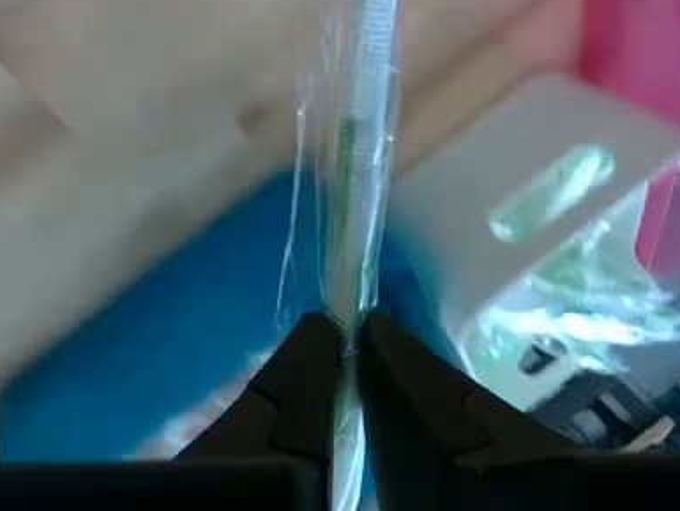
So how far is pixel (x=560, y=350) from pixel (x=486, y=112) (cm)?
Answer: About 17.8 centimetres
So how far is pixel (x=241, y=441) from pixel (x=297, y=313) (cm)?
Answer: About 13.5 centimetres
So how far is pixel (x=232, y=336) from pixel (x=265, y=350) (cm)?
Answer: About 1.5 centimetres
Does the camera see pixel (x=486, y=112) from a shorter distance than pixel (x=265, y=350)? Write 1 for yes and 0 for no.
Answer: 0
